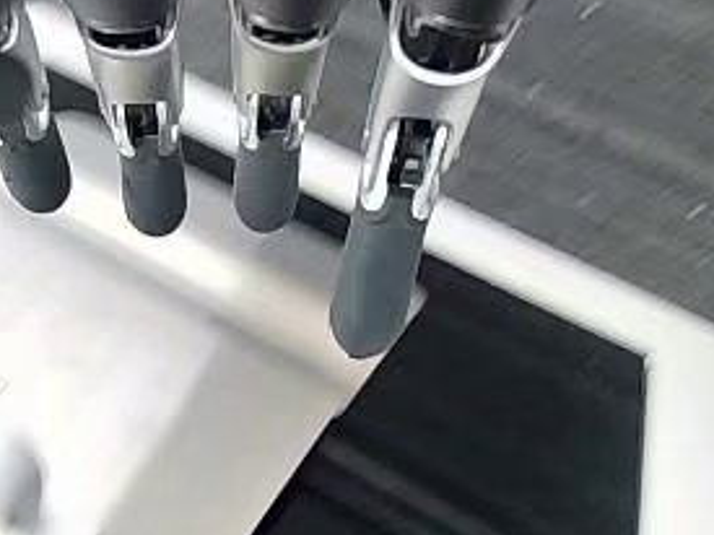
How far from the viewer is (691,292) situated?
26.59 inches

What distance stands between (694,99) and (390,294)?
54.1cm

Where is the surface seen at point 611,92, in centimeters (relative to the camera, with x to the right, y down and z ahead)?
(17.8, -12.4, 64.8)

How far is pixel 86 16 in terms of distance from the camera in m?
0.125

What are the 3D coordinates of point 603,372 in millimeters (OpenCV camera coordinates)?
(134, 60, 484)

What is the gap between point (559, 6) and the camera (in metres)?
0.638

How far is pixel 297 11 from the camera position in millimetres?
135

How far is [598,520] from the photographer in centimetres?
37.2

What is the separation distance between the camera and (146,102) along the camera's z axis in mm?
156

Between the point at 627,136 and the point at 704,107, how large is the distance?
0.165 ft

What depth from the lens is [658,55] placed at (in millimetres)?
632

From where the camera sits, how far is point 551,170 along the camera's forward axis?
67.7 centimetres

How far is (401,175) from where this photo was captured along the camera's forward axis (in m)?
0.139

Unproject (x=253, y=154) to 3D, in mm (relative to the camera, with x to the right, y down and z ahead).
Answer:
(-23, -25, 183)

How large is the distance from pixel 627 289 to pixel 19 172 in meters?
0.519
